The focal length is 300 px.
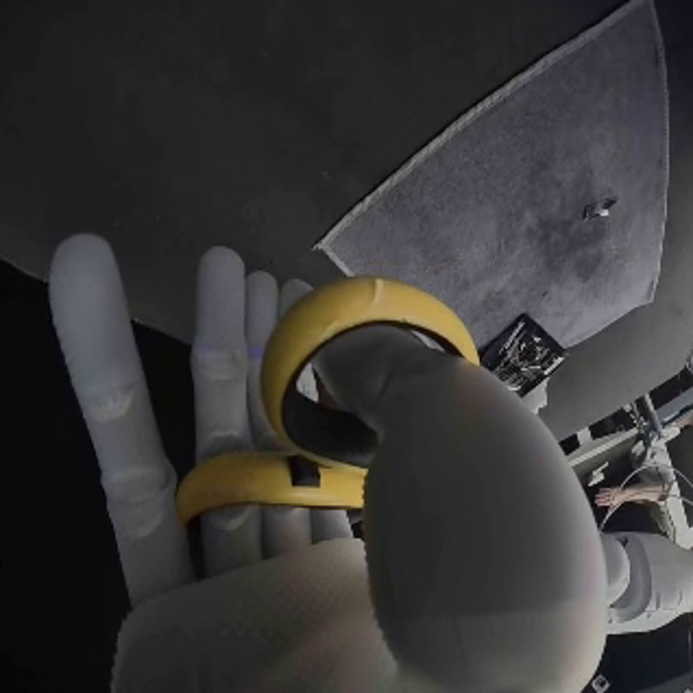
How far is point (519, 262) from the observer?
0.813 feet

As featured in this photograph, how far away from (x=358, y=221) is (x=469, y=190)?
0.281 ft

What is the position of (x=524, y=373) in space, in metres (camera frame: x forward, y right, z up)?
(0.374, 0.255, -0.025)

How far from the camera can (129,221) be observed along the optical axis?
185 mm

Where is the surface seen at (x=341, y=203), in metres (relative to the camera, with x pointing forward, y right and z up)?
(0.205, -0.004, 0.082)

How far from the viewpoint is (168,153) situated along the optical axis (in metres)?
0.16

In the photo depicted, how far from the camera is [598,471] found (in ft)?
4.59

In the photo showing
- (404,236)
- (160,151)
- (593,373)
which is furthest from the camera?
(593,373)

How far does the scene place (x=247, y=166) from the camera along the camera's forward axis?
0.18m

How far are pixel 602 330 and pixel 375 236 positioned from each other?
1.204ft

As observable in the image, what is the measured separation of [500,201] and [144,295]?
305mm

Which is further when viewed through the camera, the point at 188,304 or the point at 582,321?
the point at 582,321

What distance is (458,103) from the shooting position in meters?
0.16

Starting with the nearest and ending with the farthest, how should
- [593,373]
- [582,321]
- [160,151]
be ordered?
[160,151] → [582,321] → [593,373]

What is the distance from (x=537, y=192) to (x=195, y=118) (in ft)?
0.81

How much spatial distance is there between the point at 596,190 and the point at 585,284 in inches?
4.21

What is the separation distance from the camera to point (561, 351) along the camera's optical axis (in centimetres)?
34.8

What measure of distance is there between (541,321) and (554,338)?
0.162 ft

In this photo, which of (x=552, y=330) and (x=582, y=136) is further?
(x=552, y=330)

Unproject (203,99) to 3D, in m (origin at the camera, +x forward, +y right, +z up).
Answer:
(0.145, -0.085, 0.121)

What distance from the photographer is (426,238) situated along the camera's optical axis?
22.9 cm

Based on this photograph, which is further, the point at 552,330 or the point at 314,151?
the point at 552,330

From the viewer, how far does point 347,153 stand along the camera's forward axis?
18.1 centimetres
